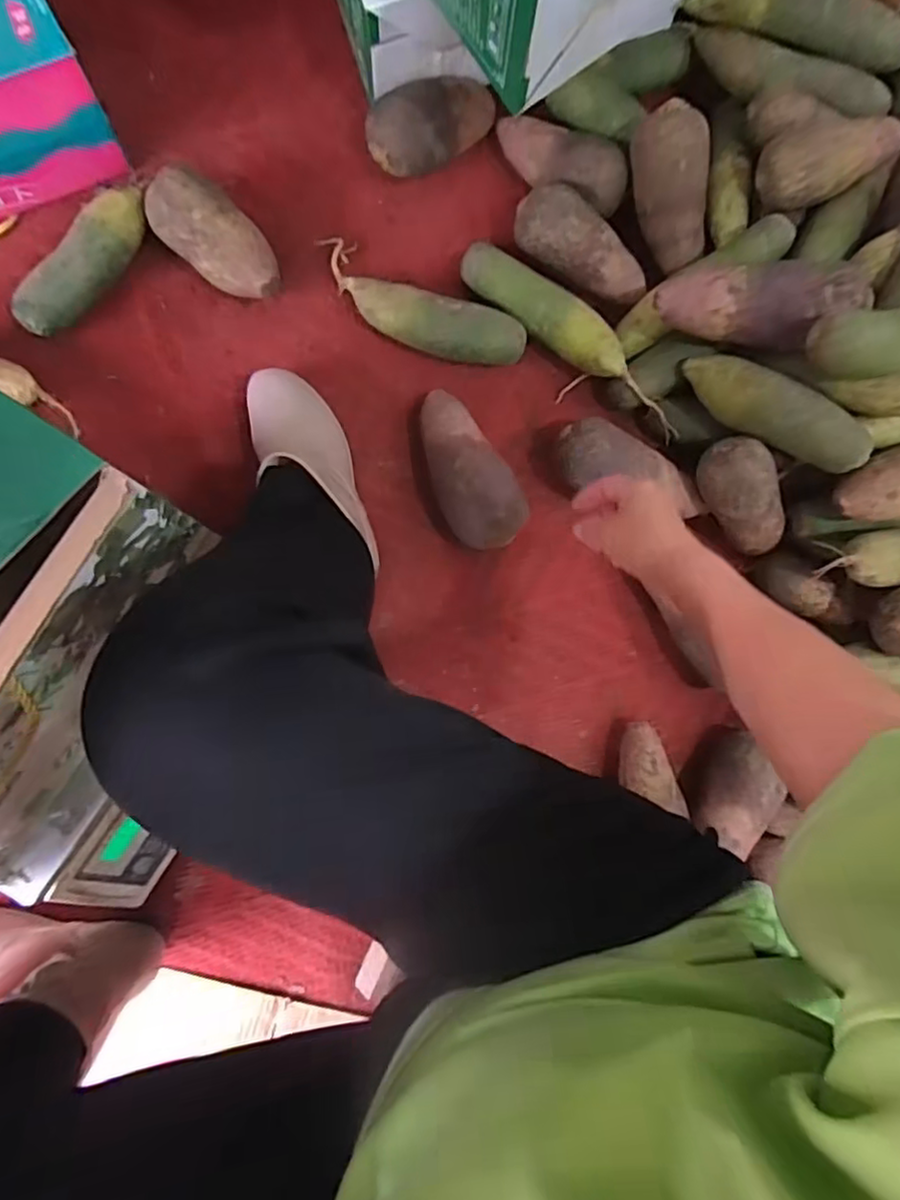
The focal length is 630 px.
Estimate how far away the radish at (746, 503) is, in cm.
67.3
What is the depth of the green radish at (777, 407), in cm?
62.4
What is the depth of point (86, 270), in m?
0.60
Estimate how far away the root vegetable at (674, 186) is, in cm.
66.1
